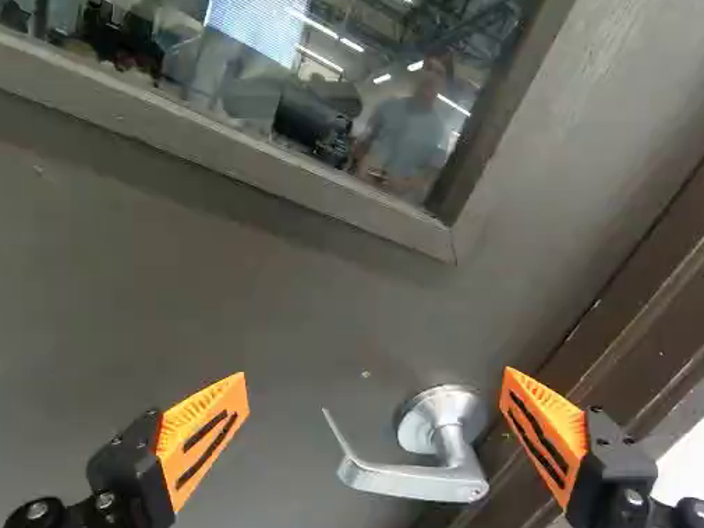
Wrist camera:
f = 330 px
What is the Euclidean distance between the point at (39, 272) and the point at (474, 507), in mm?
392 millimetres
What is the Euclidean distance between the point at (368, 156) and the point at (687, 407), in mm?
266 millimetres
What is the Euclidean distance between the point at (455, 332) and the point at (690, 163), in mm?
204 millimetres
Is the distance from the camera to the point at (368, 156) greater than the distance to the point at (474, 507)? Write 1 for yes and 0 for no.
0
